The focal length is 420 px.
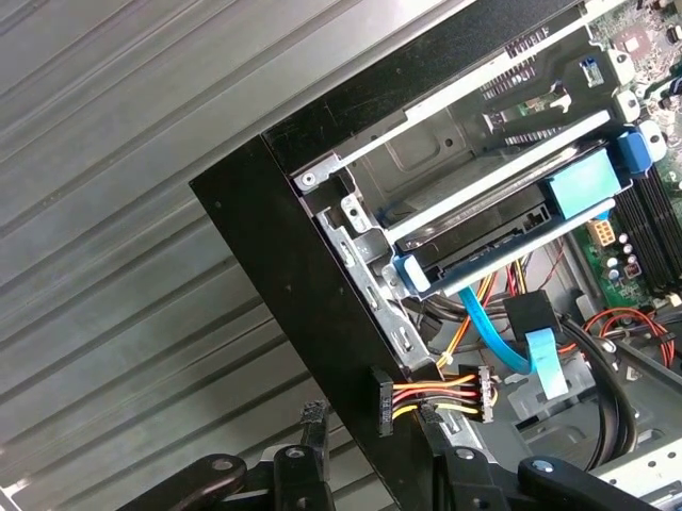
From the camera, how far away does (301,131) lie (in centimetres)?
16.1

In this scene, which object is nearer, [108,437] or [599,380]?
[599,380]

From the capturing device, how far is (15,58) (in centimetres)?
32.0

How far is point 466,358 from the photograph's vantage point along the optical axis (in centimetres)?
35.9

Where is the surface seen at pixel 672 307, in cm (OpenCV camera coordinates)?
(26.8, 3.7, 33.7)

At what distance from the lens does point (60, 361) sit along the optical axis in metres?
0.374

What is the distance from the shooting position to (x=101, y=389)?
1.243 ft

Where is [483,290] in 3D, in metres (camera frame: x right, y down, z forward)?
(0.094, 0.019, 0.278)

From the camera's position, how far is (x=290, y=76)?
0.320 metres

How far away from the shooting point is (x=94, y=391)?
38.0 cm

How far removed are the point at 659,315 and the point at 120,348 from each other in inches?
17.81

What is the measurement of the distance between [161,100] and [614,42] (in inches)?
13.26

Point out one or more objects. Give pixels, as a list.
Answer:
- red-yellow-black power lead (432, 399)
- blue data cable (485, 325)

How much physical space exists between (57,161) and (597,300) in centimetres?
45.5

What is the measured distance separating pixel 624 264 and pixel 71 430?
500 mm

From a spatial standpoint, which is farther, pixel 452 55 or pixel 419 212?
pixel 419 212

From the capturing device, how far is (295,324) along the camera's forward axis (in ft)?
0.582

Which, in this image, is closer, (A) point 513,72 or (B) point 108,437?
(A) point 513,72
